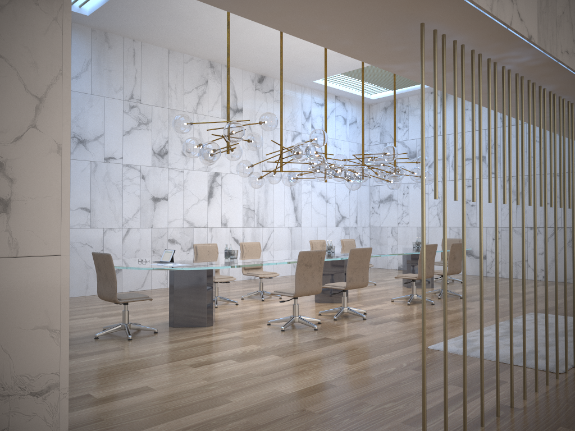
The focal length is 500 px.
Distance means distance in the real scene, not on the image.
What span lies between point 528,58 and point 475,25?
834 mm

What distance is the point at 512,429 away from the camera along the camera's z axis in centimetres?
321

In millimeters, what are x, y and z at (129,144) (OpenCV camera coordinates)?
(-3113, -1399, 9806)

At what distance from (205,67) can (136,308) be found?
19.0 feet

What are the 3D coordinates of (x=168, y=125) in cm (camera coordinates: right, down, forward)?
(-250, -187, 1042)

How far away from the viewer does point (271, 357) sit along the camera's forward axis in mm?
4953

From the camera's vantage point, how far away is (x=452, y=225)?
43.7ft

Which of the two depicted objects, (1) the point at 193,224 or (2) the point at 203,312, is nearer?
(2) the point at 203,312

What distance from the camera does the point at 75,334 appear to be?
5.99 meters

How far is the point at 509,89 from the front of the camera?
11.9 feet

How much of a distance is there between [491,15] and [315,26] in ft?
3.26

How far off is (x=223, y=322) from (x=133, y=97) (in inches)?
212

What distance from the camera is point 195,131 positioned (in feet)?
35.7

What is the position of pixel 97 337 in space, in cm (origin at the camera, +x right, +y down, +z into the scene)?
(-220, 141, 577)

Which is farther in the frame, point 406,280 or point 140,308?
point 406,280

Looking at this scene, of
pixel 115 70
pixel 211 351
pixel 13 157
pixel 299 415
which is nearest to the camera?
pixel 13 157

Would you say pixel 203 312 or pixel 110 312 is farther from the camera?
pixel 110 312

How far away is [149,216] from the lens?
33.1 ft

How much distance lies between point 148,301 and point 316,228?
606 cm

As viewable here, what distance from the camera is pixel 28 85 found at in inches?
43.4

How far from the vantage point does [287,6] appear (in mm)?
2690

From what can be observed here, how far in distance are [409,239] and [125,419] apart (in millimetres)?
11832

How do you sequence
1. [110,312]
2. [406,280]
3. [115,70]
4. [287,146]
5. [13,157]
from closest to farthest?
[13,157], [110,312], [115,70], [406,280], [287,146]
